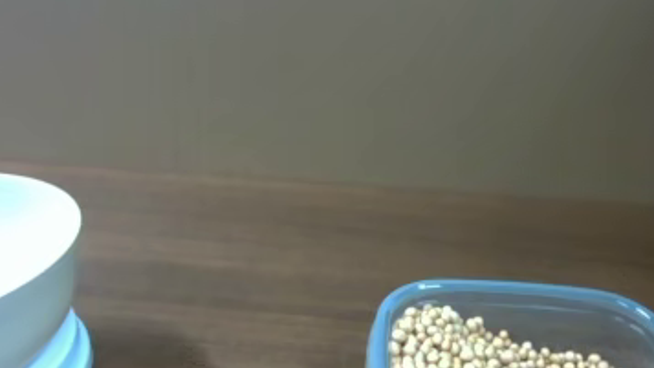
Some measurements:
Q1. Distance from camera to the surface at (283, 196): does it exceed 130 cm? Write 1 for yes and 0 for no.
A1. 0

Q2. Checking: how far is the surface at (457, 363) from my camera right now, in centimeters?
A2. Looks like 29.4 cm.

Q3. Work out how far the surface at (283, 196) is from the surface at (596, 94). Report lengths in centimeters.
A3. The distance is about 33.2 cm.

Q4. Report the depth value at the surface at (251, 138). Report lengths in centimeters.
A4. 63.4 cm.

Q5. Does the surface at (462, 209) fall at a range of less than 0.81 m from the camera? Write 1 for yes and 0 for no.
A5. 1

